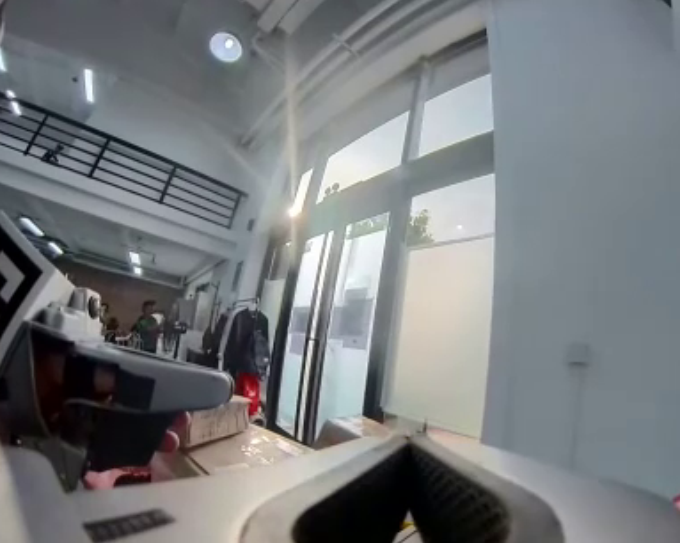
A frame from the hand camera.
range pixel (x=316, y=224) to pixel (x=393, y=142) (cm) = 125
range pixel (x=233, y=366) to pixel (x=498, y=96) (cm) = 317
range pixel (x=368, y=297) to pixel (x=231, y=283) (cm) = 278
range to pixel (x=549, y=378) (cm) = 76
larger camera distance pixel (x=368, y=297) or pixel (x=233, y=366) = pixel (x=233, y=366)
